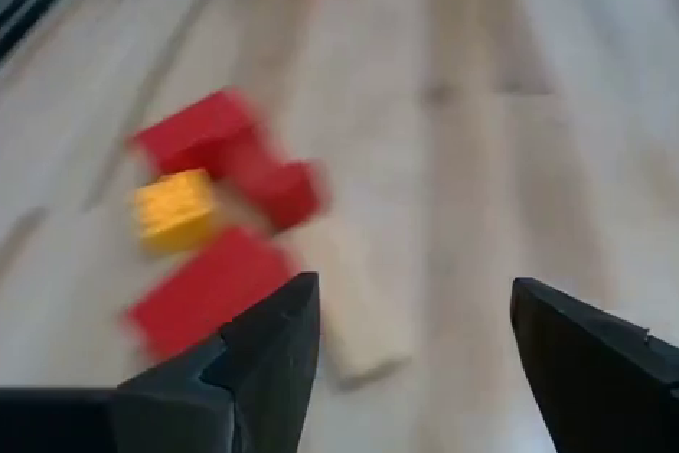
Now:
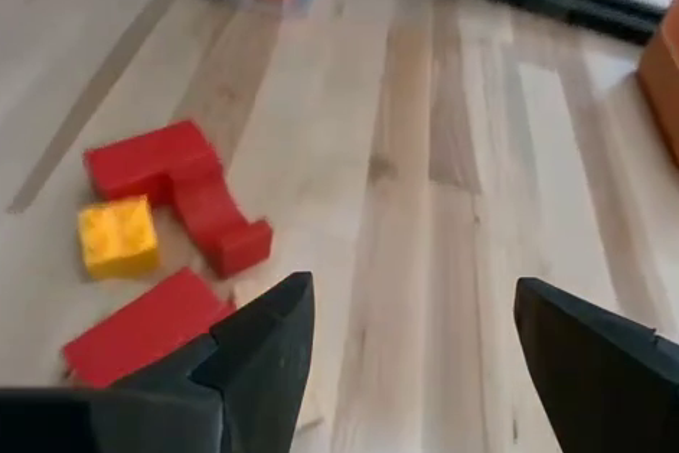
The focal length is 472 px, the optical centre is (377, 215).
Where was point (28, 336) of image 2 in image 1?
[109, 315]
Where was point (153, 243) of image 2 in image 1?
[208, 208]
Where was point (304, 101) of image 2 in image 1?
[347, 50]
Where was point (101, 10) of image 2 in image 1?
[149, 23]
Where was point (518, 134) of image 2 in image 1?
[597, 22]
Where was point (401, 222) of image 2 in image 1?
[468, 142]
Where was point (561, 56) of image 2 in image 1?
out of view
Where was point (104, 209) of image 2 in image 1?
[157, 185]
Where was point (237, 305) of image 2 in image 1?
[298, 256]
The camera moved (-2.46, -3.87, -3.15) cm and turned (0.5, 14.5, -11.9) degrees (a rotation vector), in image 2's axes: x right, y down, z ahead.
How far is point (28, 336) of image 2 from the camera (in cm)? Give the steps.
Same point in image 1: (109, 315)
Lens distortion: small
With the camera's turn undone = (109, 315) rotated by (-0.5, -14.5, 11.9) degrees = (-101, 257)
Shift in x = -101 - 28 = -129 px
Pixels from centre = -101 - 377 = -478 px
Depth = (focal length × move right - pixels from centre × move ahead) / shift = (472 × (-2.46) - (-478) × (-3.15)) / (-129) = (-1161.12 - 1505.7) / (-129) = -2666.82 / (-129) = 20.7 cm
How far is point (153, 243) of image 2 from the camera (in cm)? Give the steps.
Same point in image 1: (208, 208)
Lens distortion: small
With the camera's turn undone = (208, 208) rotated by (-0.5, -14.5, 11.9) degrees = (63, 158)
Shift in x = 63 - 153 = -90 px
Pixels from centre = 63 - 377 = -314 px
Depth = (focal length × move right - pixels from centre × move ahead) / shift = (472 × (-2.46) - (-314) × (-3.15)) / (-90) = (-1161.12 - 989.1) / (-90) = -2150.22 / (-90) = 23.9 cm
